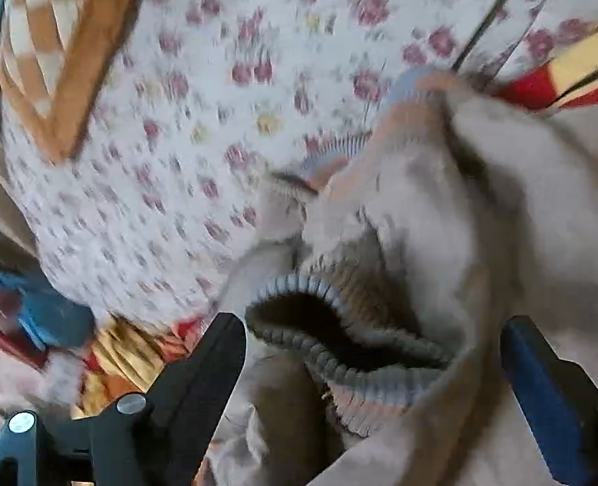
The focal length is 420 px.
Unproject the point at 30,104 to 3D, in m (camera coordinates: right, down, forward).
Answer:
(-0.406, -0.188, 0.500)

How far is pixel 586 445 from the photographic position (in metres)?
0.059

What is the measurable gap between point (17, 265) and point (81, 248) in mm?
709

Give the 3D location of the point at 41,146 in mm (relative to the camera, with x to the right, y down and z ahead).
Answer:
(-408, -136, 547)

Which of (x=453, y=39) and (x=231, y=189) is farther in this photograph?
(x=231, y=189)

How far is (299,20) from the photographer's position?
0.971 ft

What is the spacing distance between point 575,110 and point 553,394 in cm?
16.9

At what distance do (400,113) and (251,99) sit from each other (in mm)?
188

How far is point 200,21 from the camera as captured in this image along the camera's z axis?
355 millimetres

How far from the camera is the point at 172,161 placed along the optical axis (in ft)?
1.518

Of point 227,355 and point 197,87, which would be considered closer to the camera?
point 227,355

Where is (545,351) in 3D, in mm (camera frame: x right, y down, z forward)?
(58, 28, 86)

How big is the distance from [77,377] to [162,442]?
1727 millimetres

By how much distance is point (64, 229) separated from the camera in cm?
73.5

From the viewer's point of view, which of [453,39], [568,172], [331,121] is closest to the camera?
[568,172]

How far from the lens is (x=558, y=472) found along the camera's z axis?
6.4cm

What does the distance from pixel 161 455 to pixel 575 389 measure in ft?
0.280

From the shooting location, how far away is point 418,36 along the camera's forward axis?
0.250 metres

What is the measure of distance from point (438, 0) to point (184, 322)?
1.926 ft

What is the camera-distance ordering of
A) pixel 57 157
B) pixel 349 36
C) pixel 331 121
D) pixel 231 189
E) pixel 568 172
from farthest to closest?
1. pixel 57 157
2. pixel 231 189
3. pixel 331 121
4. pixel 349 36
5. pixel 568 172

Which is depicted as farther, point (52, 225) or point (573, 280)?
point (52, 225)

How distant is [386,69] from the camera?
275 mm

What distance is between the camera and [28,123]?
20.94 inches
